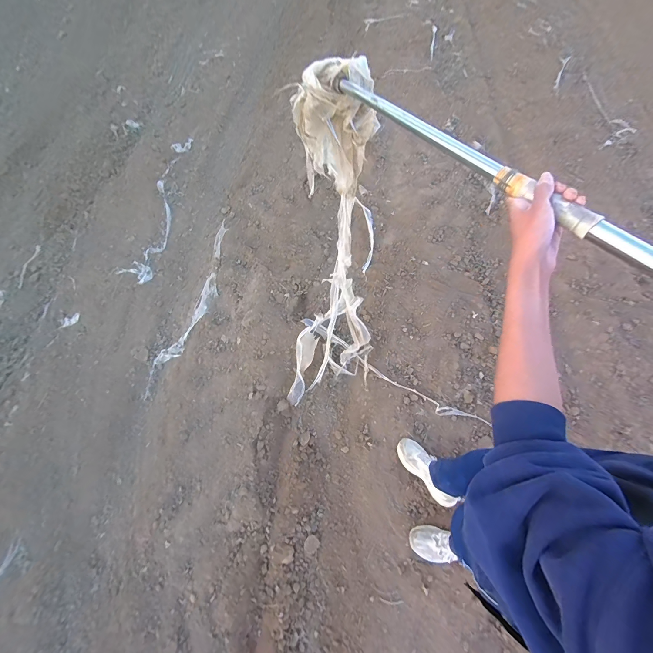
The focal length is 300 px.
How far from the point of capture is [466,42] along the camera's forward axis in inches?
79.69

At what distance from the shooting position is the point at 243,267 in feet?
5.321

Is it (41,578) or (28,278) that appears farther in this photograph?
(28,278)

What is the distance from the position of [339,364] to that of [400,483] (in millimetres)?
535

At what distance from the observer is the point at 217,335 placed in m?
1.463

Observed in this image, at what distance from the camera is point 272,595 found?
40.71 inches

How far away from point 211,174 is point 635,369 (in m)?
2.444

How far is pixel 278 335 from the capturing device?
1.400 metres

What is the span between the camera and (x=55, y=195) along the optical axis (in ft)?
6.662

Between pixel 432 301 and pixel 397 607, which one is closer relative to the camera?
pixel 397 607

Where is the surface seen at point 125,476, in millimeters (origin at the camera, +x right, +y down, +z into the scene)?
(-883, 661, 1304)

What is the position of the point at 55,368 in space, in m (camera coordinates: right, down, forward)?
(-1.348, 0.211, 1.473)

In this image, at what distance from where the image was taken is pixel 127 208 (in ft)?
6.177

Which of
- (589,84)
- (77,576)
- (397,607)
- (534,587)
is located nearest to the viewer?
(534,587)

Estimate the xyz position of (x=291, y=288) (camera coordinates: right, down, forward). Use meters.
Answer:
(-0.180, -0.196, 1.525)

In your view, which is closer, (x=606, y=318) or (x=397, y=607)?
(x=397, y=607)

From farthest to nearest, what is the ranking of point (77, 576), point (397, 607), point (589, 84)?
1. point (589, 84)
2. point (77, 576)
3. point (397, 607)

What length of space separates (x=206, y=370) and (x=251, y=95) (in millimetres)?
2127

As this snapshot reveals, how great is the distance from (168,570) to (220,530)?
22.0 cm

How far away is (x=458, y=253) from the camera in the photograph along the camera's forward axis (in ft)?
5.023

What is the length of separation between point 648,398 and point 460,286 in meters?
0.804

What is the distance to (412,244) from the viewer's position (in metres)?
1.580

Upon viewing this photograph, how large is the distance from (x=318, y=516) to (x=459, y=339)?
0.946 meters
